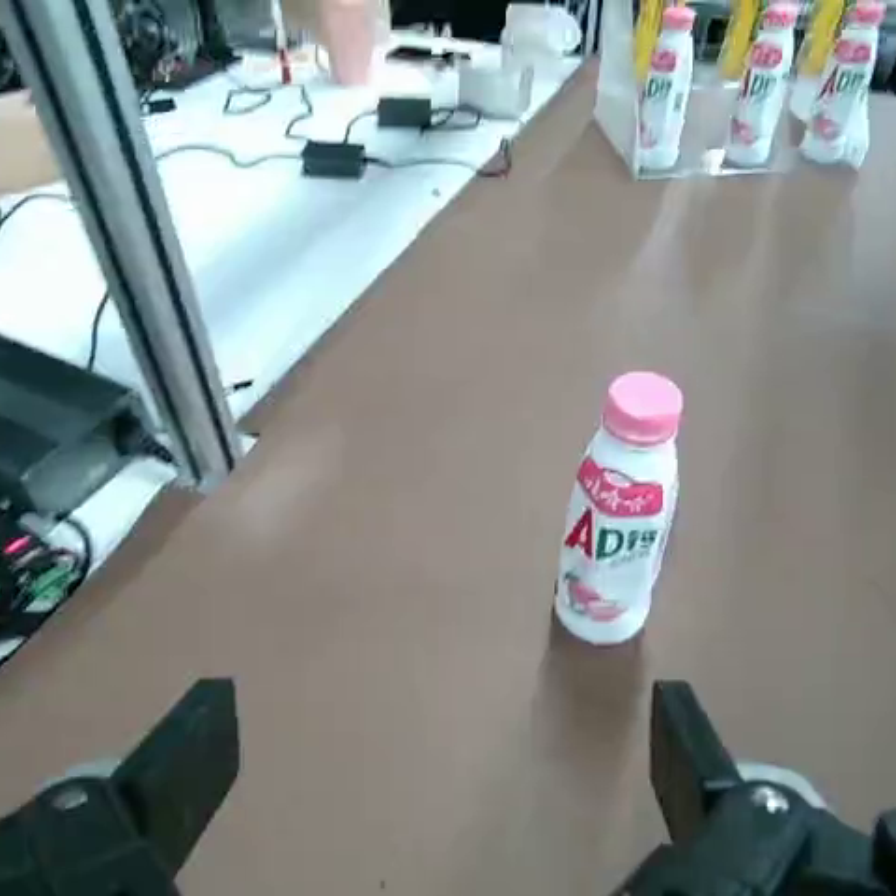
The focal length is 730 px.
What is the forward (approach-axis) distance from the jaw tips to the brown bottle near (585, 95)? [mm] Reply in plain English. No brown bottle in view, so I can't say.
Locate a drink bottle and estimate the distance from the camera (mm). (613, 551), 427 millimeters
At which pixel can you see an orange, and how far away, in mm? I can't tell, because I don't see any orange.
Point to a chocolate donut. I don't see any chocolate donut in this image.
